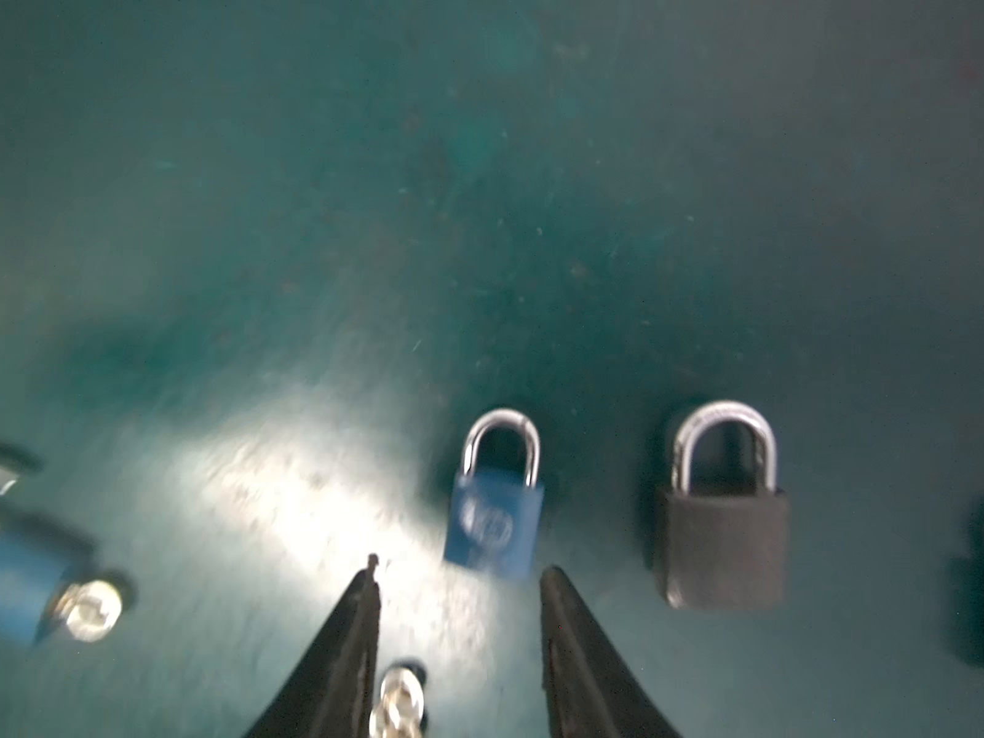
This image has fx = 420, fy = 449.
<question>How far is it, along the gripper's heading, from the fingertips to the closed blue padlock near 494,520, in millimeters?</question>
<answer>19</answer>
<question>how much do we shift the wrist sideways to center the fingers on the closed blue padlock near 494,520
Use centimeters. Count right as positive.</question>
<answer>+1.0</answer>
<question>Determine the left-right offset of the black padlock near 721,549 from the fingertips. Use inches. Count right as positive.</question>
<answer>+2.7</answer>
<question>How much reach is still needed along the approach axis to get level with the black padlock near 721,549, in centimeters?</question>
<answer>1.3</answer>
